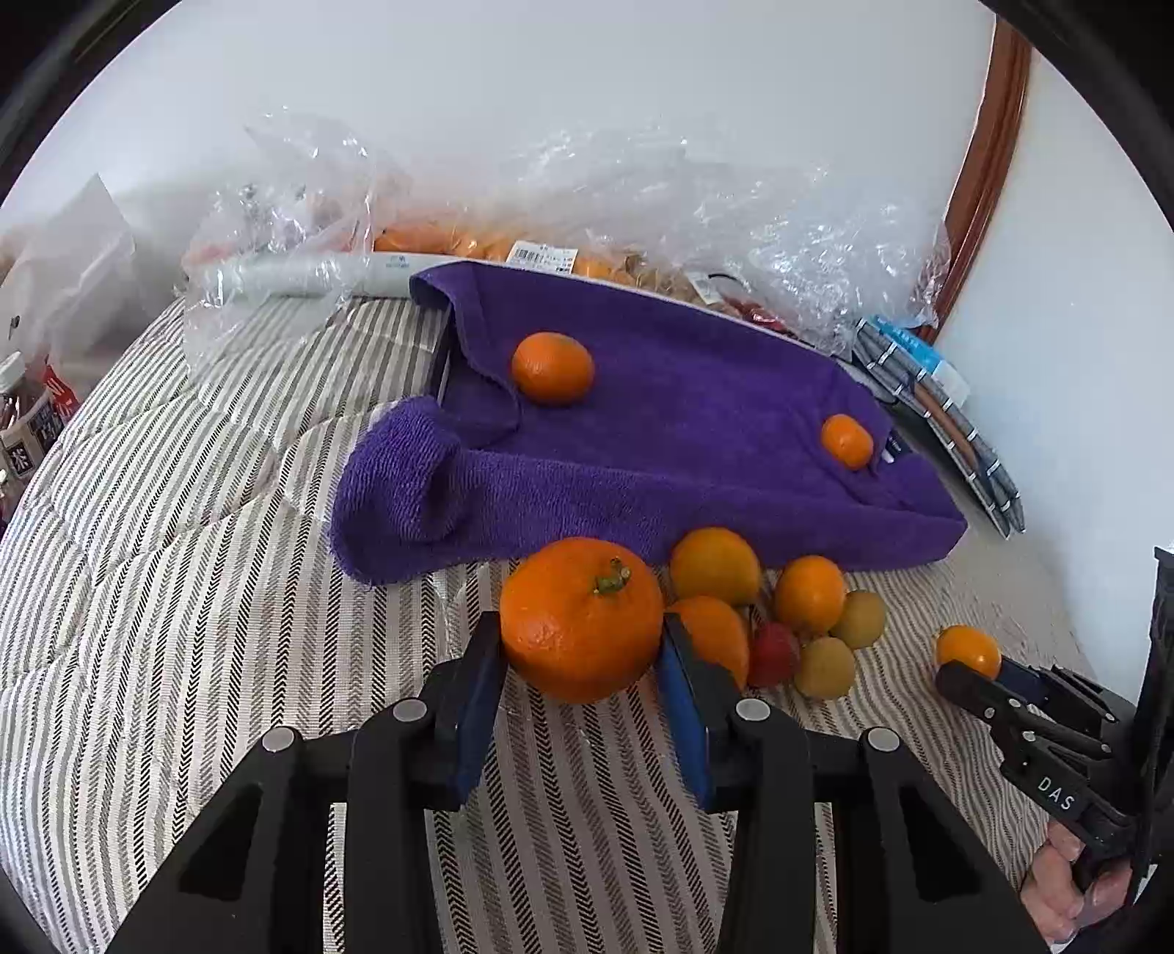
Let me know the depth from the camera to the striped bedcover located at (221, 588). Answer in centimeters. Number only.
11.5
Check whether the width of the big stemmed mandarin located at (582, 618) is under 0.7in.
no
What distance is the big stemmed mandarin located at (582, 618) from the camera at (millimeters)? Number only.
99
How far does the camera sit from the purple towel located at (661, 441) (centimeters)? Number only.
22.8
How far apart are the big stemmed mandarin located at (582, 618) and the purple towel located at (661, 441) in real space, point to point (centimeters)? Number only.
14.7
